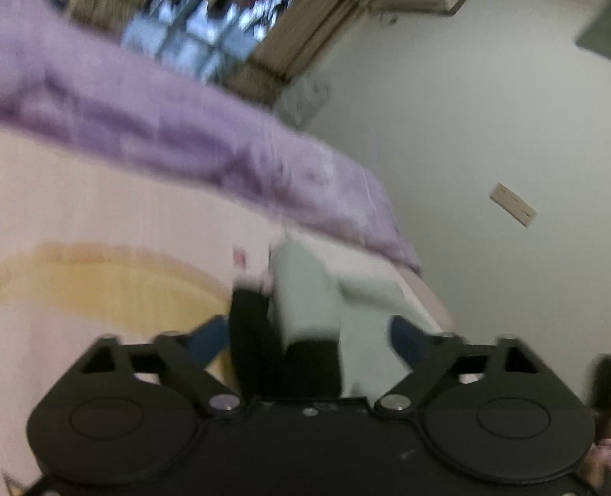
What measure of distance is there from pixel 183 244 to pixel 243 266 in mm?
75

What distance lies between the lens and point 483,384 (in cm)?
5.7

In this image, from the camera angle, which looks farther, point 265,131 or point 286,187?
point 265,131

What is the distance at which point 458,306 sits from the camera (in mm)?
1203

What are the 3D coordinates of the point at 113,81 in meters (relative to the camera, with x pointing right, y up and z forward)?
(-0.344, 0.296, 0.373)

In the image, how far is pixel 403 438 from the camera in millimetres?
47

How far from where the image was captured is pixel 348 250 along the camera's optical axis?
593mm

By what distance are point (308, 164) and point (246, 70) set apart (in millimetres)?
1940

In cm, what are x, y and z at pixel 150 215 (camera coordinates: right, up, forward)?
(-17.0, 3.5, 28.6)

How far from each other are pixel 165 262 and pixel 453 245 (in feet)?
4.388

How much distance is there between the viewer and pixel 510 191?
3.667 ft

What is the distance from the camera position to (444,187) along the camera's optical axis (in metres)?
1.381

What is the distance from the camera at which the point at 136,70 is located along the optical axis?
44.7cm

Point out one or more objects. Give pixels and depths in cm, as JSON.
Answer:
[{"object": "white wall", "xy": [480, 131], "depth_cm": 127.8}]

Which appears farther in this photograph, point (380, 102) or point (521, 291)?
point (380, 102)

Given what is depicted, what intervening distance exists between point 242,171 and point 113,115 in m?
0.239

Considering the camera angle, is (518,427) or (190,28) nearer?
(518,427)

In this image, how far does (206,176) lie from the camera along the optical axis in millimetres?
431
